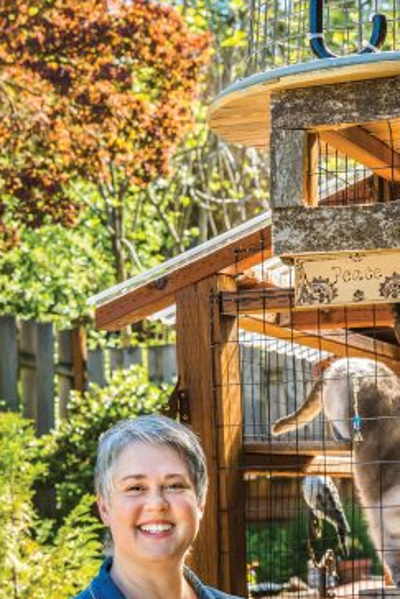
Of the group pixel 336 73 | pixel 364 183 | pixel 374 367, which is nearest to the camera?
pixel 336 73

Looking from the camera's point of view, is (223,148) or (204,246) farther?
(223,148)

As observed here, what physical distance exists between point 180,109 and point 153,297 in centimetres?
790

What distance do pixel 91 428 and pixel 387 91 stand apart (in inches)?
425

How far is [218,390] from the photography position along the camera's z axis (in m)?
4.83

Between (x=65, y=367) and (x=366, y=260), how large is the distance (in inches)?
504

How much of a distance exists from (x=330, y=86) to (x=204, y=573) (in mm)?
1966

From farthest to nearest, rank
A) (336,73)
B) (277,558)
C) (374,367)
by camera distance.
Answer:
(277,558)
(374,367)
(336,73)

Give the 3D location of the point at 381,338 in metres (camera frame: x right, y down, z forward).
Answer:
(0.78, 0.17, 6.03)

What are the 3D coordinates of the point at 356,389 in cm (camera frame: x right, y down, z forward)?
(66, 38, 586)

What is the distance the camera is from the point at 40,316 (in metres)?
17.3

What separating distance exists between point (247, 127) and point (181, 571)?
1231 mm

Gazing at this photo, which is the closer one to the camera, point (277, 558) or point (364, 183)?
point (364, 183)

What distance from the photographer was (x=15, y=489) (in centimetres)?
992

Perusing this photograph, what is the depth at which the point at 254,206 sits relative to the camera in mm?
17514

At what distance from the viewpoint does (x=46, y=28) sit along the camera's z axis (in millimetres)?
12281

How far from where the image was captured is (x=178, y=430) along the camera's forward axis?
301 centimetres

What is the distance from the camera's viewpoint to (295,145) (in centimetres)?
339

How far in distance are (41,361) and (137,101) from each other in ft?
11.9

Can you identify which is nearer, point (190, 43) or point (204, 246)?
point (204, 246)

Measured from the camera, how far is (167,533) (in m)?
2.86

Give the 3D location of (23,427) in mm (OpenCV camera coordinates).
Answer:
(-1511, 1096, 12016)

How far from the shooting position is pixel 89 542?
409 inches
